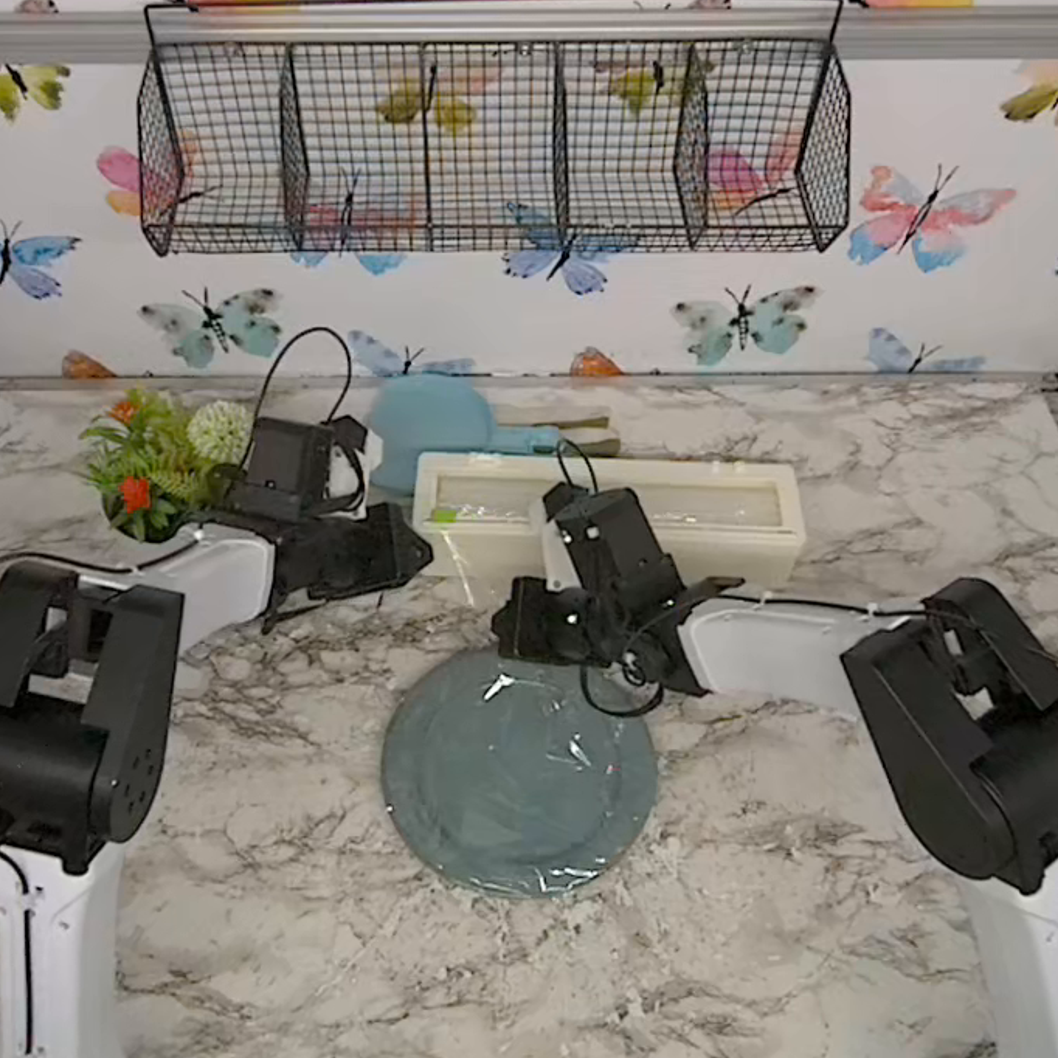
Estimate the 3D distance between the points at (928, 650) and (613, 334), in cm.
67.0
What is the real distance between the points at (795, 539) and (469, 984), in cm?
45.1
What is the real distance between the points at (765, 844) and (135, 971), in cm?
48.7
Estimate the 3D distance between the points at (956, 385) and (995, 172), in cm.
25.3
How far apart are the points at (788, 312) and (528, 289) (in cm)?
27.5
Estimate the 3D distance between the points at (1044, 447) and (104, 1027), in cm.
100.9
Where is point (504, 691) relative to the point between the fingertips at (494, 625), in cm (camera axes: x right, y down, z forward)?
0.8, 4.8, -5.3
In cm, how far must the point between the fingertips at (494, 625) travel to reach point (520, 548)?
7.3
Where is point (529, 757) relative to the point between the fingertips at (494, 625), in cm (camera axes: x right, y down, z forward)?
2.7, 9.6, -8.8
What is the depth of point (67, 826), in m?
0.56
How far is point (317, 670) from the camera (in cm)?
101.8
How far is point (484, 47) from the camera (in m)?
0.95
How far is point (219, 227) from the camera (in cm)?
100.0
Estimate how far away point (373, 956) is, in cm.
86.2
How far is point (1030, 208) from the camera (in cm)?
110.7
